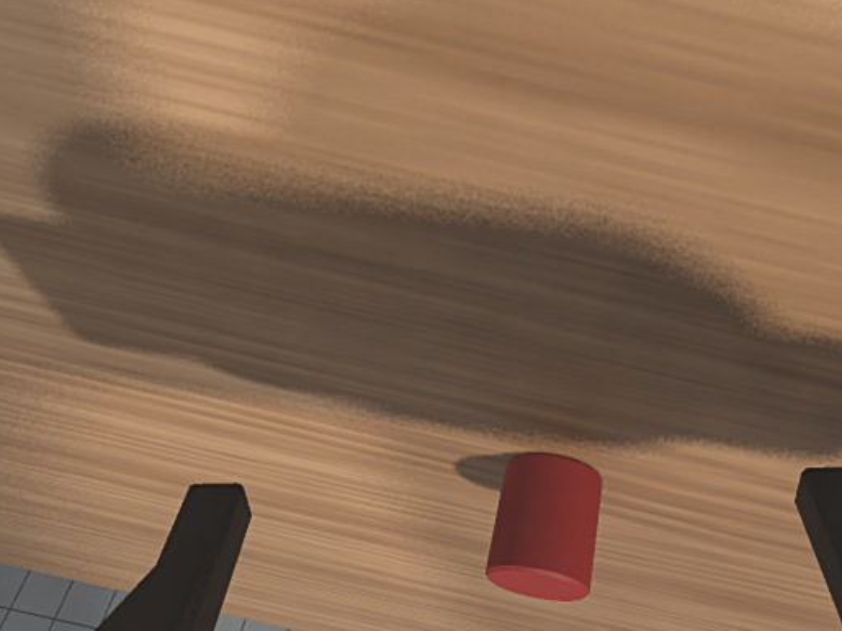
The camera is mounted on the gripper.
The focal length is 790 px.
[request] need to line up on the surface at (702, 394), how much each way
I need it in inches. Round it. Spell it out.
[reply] one inch to the right, zero inches up
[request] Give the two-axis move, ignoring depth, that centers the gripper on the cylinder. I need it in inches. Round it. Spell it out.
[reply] zero inches to the right, one inch down
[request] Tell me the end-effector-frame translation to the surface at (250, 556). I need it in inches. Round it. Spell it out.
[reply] three inches to the left, five inches down, four inches forward
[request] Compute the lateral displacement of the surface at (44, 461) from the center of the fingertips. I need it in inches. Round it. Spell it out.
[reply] five inches to the left
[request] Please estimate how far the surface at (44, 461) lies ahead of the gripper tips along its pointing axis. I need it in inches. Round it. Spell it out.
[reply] three inches
